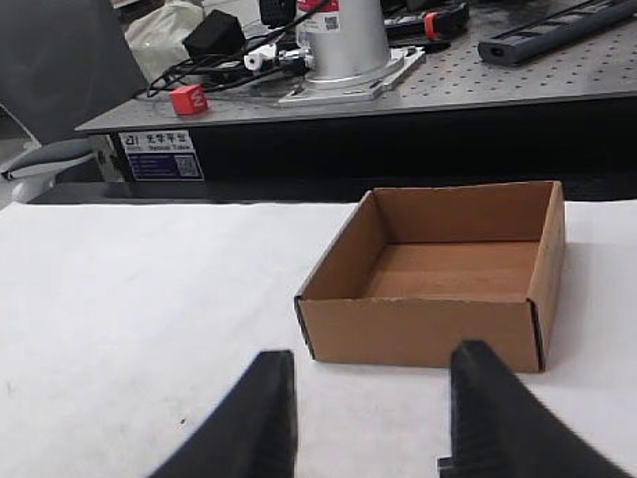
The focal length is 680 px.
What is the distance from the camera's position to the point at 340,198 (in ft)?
2.170

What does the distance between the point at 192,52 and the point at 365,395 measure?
709 mm

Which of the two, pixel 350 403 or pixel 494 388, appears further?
pixel 350 403

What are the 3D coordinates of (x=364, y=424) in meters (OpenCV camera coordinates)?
(0.025, 0.099, 0.367)

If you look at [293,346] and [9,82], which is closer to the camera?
[293,346]

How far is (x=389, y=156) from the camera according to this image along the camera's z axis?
692 millimetres

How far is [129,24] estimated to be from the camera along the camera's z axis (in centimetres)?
278.8

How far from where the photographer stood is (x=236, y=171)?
796 mm

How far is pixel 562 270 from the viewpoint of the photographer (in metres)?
0.435

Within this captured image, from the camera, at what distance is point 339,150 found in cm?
71.5

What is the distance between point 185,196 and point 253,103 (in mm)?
136

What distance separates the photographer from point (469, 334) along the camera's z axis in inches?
14.56

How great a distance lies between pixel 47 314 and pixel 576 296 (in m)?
0.413

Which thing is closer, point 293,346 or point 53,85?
point 293,346

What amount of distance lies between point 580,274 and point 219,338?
24.5 centimetres

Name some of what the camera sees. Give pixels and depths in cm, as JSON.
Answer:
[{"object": "box", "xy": [418, 332], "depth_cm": 38.6}]

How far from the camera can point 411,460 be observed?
0.336 m

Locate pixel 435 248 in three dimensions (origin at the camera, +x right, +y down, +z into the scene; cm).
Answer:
(8.9, 0.7, 51.2)
